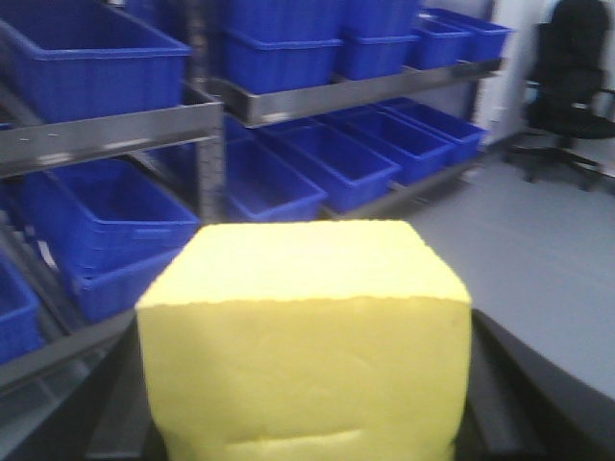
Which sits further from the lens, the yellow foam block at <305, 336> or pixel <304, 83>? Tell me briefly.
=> It's pixel <304, 83>.
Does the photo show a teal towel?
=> No.
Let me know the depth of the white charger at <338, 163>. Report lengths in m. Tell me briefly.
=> This photo doesn't show any white charger.
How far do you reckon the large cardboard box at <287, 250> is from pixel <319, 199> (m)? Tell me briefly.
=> I can't answer that: there isn't a large cardboard box in the photo.
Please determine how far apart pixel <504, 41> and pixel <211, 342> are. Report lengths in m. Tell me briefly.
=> My estimate is 3.108m.
